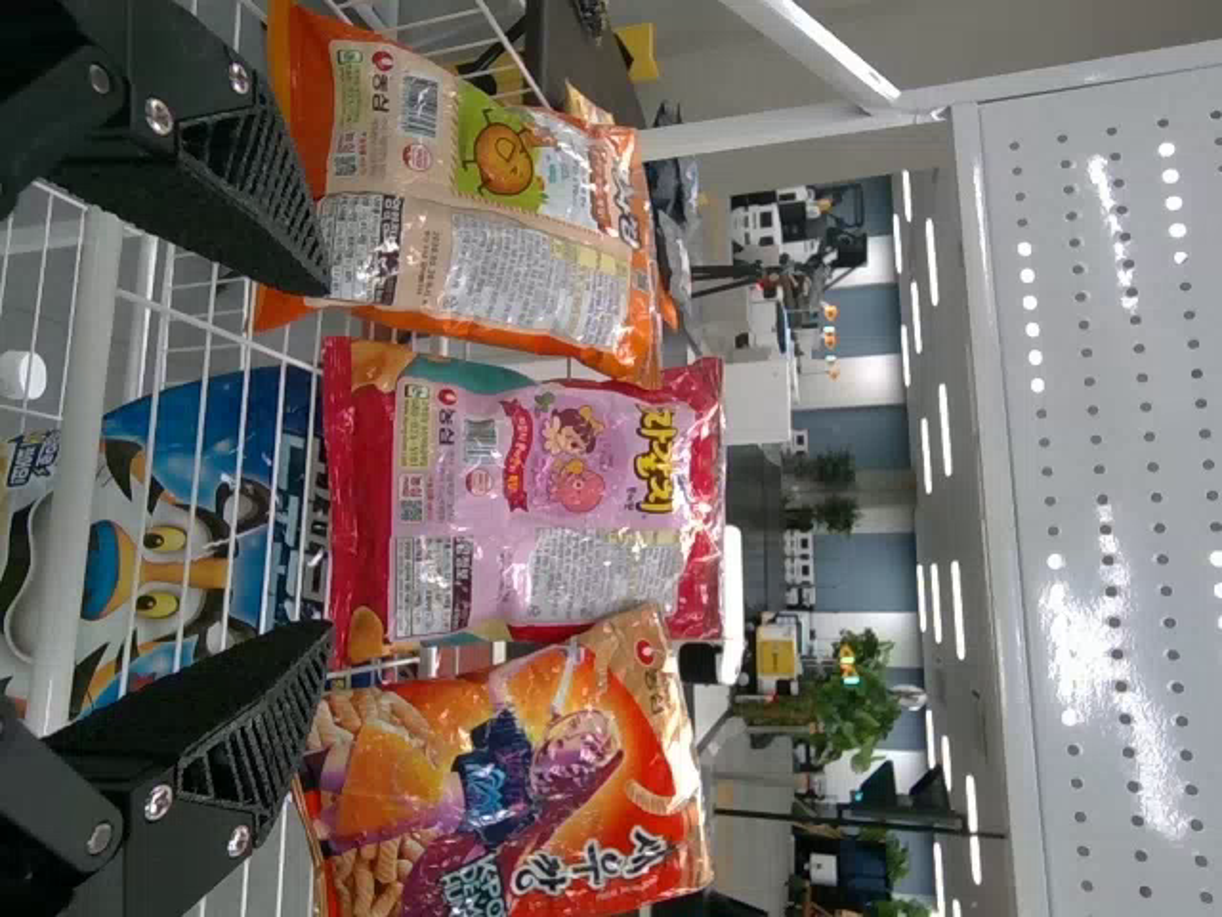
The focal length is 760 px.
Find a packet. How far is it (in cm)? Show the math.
Pixel: (520, 788)
Opposite edges: (312, 843), (691, 744)
Size in the image = √((691 − 312)² + (843 − 744)²) = 392 px
Real size ≈ 20.9 cm
Depth = focal length × real size / size in the image = 760 × 20.9 / 392 = 40.5 cm
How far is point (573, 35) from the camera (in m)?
1.41
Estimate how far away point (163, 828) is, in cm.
9.0
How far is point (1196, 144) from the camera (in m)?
0.41
